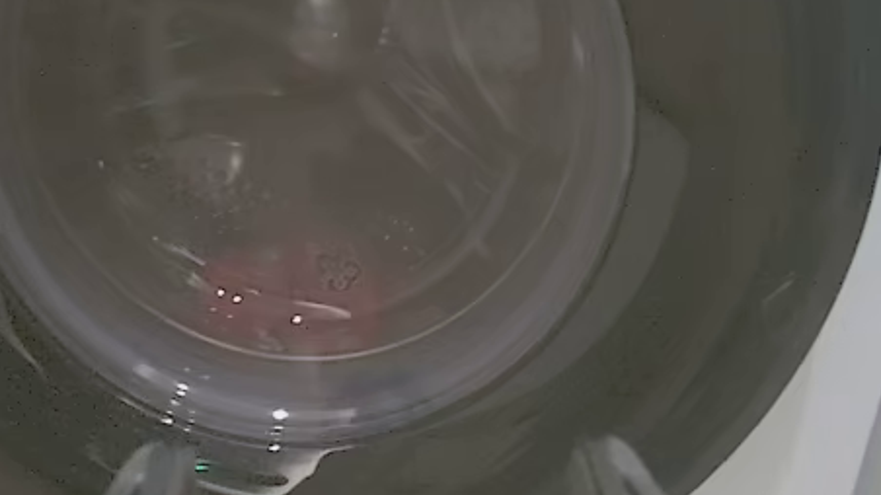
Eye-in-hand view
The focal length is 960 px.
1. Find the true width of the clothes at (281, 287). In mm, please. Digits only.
58
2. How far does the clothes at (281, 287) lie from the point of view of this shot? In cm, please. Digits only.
47.7
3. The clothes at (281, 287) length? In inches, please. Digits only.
3.7
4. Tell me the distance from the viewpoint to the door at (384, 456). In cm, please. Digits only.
47.1
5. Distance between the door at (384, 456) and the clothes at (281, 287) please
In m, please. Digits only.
0.098
